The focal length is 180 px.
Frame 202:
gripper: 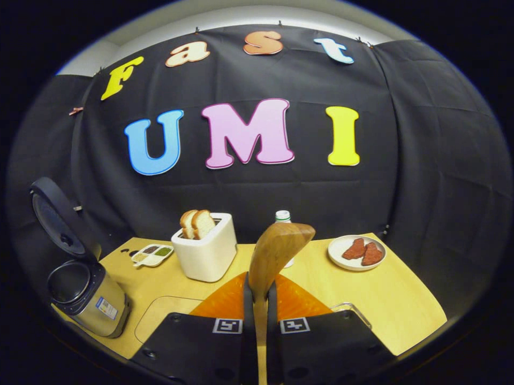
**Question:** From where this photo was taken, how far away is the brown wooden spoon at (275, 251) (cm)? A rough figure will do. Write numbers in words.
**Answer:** nine centimetres

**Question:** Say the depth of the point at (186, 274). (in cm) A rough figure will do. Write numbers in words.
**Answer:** forty-two centimetres

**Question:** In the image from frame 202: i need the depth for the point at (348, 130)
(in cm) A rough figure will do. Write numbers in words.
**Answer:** sixty-three centimetres

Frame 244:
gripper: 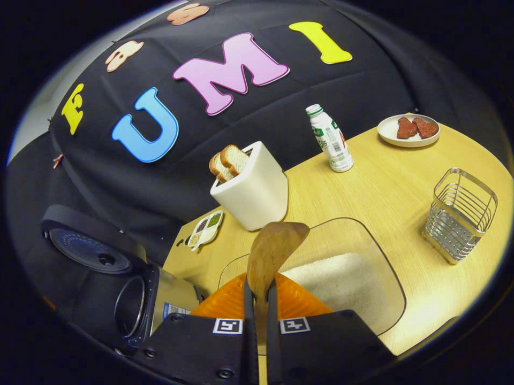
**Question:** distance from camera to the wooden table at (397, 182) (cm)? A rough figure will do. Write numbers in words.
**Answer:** twenty-seven centimetres

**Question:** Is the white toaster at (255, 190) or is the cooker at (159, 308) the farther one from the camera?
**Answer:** the white toaster

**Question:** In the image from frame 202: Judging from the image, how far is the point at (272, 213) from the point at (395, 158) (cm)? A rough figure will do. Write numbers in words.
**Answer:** seventy-two centimetres

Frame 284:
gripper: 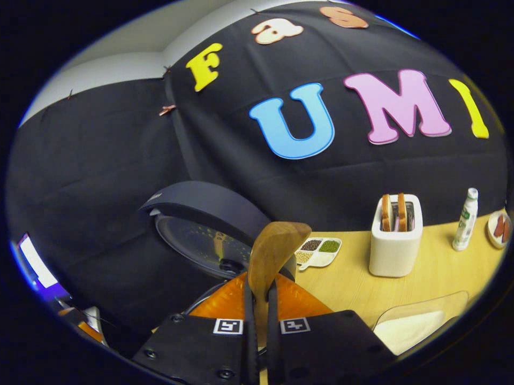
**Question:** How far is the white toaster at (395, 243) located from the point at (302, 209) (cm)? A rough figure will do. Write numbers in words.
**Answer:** forty-seven centimetres

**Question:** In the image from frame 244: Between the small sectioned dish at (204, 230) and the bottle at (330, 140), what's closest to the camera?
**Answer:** the bottle

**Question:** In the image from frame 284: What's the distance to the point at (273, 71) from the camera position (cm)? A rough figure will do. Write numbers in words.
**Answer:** fifty-two centimetres

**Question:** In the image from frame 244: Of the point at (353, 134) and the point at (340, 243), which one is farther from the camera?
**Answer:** the point at (353, 134)

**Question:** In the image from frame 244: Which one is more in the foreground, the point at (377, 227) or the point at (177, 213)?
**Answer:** the point at (377, 227)

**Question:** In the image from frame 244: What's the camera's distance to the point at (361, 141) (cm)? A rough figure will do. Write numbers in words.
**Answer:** forty-seven centimetres

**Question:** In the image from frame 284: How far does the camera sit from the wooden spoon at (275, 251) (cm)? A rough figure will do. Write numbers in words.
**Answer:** ten centimetres

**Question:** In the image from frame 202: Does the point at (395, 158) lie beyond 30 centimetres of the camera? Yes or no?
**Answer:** yes

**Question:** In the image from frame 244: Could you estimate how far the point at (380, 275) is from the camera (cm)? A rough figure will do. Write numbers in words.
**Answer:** seventeen centimetres

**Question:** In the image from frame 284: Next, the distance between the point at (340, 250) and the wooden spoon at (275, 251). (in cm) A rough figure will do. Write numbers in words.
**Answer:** fifty-one centimetres

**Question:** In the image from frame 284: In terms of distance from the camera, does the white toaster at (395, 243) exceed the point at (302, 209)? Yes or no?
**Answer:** no

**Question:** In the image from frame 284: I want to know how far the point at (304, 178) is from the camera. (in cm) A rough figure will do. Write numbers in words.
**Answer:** sixty-six centimetres

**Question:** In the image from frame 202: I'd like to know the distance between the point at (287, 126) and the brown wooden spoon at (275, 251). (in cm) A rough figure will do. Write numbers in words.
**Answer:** sixty-five centimetres

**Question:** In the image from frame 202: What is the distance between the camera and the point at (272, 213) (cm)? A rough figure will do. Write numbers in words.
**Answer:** seventy-two centimetres

